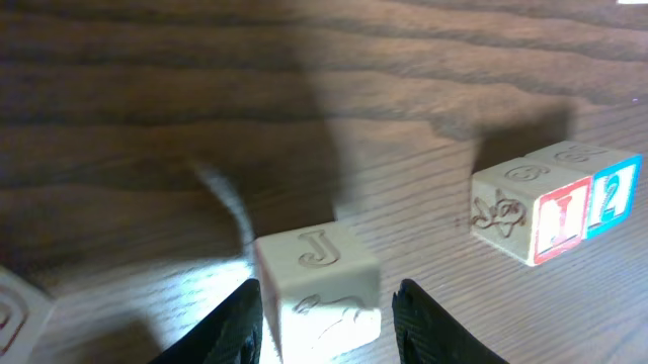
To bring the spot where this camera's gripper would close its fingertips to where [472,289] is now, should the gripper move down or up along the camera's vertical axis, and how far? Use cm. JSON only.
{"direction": "down", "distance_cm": 1.9}

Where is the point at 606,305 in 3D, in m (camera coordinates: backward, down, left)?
(-0.226, 0.086, -0.195)

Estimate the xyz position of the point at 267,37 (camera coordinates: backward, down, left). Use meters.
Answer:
(-0.091, -0.040, 0.016)

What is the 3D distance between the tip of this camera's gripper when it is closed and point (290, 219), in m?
0.03

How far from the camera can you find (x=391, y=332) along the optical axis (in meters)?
0.15

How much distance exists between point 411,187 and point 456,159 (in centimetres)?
2.3

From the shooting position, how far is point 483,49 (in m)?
0.12

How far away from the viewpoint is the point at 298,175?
0.348 ft

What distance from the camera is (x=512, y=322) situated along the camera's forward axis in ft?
0.60

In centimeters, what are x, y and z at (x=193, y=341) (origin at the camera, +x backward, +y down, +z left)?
(-6.3, 3.1, 2.6)

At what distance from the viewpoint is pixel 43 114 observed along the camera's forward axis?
7.6 cm

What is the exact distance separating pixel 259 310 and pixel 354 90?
0.239 ft

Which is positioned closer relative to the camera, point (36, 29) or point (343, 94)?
point (36, 29)

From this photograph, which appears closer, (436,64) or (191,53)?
(191,53)

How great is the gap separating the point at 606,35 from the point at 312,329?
0.18 metres

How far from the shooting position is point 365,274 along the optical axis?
0.09 metres

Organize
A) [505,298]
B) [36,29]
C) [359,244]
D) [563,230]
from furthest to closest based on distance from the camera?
[505,298], [563,230], [359,244], [36,29]

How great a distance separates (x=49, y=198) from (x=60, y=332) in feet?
0.13

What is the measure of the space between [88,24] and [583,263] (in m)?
0.26

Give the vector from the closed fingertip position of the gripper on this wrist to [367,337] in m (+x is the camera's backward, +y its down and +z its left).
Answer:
(0.002, 0.011, -0.013)

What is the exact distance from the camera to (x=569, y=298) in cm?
20.3

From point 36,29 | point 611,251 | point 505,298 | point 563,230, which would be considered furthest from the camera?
point 611,251

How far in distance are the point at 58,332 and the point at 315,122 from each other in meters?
0.10

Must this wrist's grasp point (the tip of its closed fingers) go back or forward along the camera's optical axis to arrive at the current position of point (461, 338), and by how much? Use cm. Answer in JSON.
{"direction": "back", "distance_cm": 3.2}

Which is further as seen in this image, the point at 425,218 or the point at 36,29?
the point at 425,218

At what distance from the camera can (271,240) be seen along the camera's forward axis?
0.339 ft

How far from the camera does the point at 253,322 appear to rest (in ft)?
0.29
